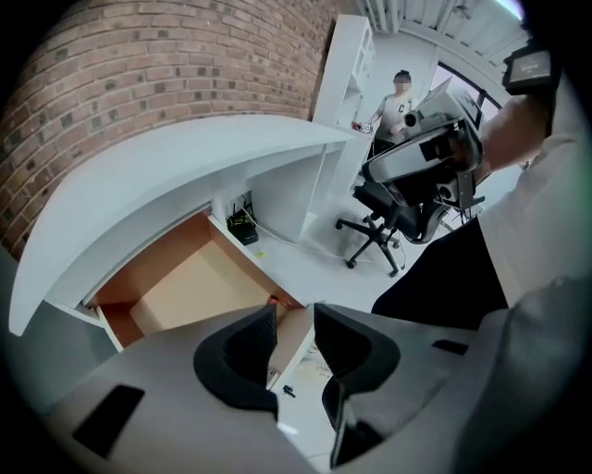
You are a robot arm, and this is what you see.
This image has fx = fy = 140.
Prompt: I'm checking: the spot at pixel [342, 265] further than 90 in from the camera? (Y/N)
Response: N

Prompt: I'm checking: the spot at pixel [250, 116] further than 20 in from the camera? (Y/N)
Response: Y

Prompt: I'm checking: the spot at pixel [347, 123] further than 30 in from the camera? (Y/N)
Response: Y

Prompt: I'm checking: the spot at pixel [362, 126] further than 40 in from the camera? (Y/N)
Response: Y

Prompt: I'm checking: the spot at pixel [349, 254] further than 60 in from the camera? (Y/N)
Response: N

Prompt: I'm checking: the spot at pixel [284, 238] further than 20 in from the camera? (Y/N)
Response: Y

